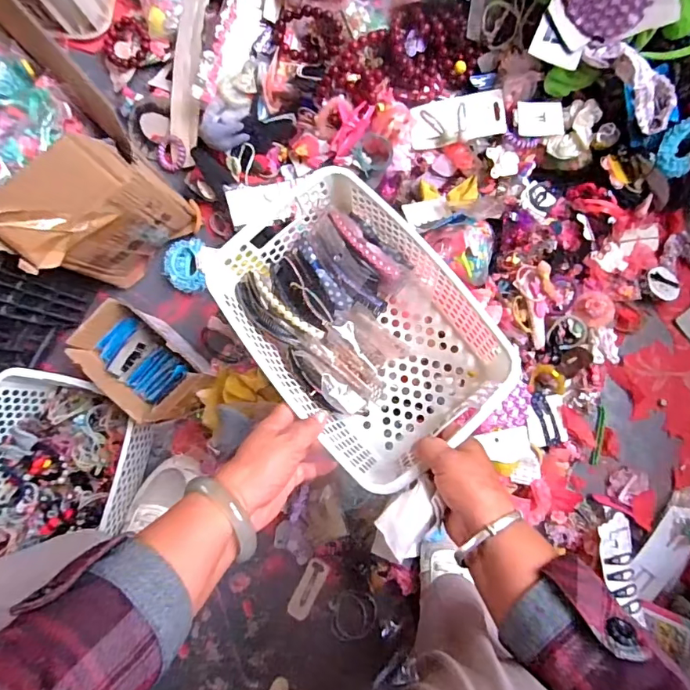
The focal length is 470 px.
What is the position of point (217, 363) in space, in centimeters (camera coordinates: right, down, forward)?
(-17.6, 2.5, 67.1)

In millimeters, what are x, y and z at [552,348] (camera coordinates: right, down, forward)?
(293, 5, 644)

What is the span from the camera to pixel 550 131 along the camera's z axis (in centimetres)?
61.7

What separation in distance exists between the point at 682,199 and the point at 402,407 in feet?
1.71

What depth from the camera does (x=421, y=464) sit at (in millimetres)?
420

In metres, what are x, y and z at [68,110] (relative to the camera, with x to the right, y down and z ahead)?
(-0.301, -0.257, 0.528)

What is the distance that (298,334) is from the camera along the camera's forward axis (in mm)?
514

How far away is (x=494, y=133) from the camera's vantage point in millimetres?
621

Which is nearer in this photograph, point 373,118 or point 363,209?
point 363,209

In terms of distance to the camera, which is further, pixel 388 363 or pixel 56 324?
pixel 56 324

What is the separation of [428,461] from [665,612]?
16.96 inches

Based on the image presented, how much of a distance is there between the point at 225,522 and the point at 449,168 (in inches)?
20.58

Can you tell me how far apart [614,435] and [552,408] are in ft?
0.32

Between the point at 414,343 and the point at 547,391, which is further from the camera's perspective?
the point at 547,391

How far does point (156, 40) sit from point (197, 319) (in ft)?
1.48

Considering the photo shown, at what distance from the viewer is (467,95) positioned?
2.091 ft

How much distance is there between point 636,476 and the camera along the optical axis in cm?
60.7

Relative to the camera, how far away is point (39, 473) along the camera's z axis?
651 millimetres

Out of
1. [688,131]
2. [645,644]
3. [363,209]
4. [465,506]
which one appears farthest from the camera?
[688,131]

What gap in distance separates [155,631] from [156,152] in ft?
2.23

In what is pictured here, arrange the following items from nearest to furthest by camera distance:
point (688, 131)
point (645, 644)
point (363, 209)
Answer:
point (645, 644)
point (363, 209)
point (688, 131)

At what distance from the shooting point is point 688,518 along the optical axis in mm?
592

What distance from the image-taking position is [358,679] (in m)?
0.62
